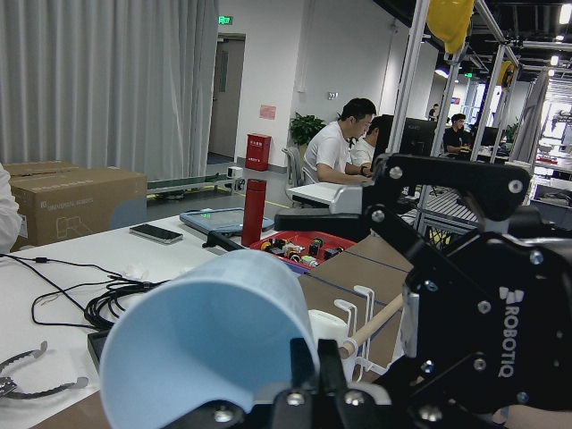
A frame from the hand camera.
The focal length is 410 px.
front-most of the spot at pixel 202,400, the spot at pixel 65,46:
The spot at pixel 202,400
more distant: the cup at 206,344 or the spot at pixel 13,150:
The spot at pixel 13,150
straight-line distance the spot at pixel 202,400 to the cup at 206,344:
0.1 feet
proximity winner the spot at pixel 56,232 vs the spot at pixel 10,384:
The spot at pixel 10,384
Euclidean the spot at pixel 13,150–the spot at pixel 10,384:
10.2 feet
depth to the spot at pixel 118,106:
12.4 feet
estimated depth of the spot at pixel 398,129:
4.2 feet
